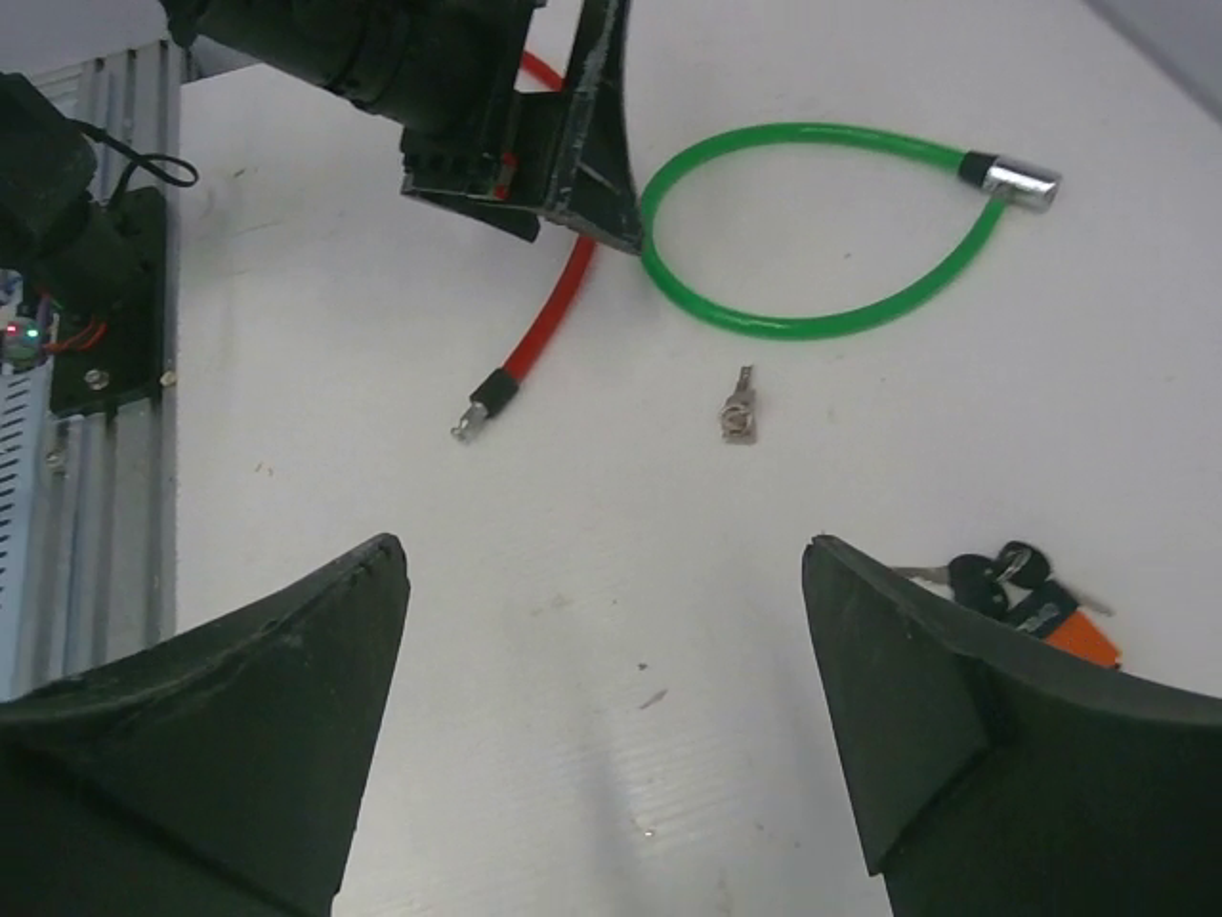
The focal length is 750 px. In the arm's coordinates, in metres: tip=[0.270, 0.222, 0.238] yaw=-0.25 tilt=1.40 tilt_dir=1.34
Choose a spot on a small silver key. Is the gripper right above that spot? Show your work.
Small silver key: pixel (739, 405)
Where the gripper would land: (662, 738)
Error right in the image ≈ 0.049 m
Error up in the image ≈ 0.173 m
Image right, in the arm's axes = (cos(yaw), sin(yaw)) = (cos(-0.25), sin(-0.25)) = (0.969, -0.247)
Image up, in the arm's axes = (-sin(yaw), cos(yaw)) = (0.247, 0.969)
Move = error right × image right + error up × image up = 0.049 × (0.969, -0.247) + 0.173 × (0.247, 0.969) = (0.090, 0.156) m
New position = tip + move = (0.270, 0.222) + (0.090, 0.156) = (0.360, 0.378) m
Length of the move = √(0.090² + 0.156²) = 0.180 m
Lined up (within 0.02 m)? 0.180 ≥ 0.02, so no
